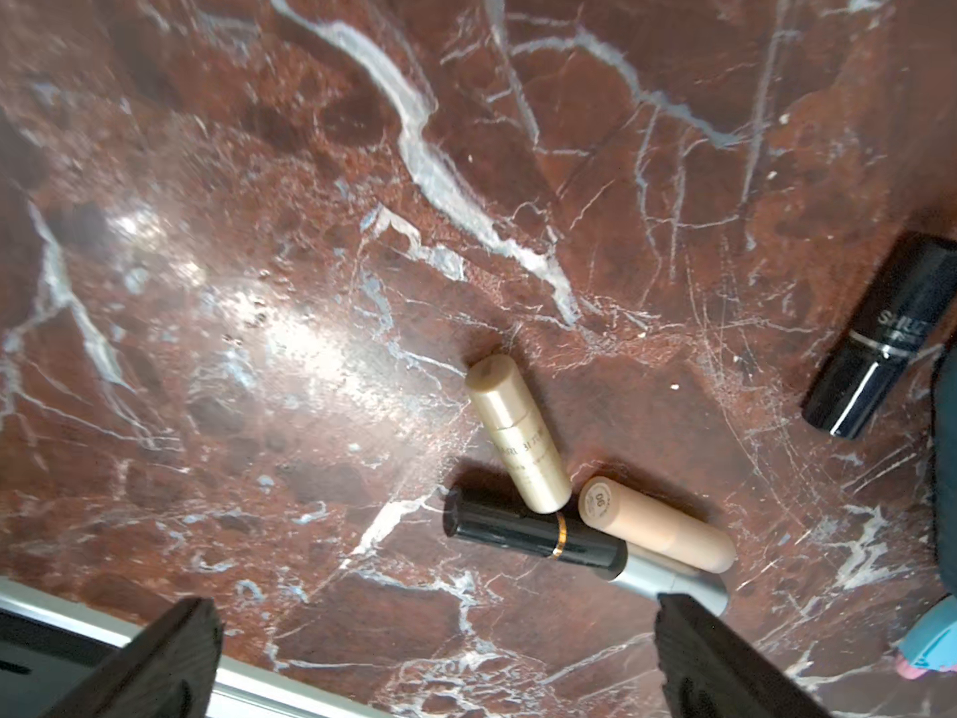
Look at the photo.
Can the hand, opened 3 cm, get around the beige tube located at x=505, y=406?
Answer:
Yep.
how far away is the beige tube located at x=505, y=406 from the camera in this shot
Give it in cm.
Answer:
15.3 cm.
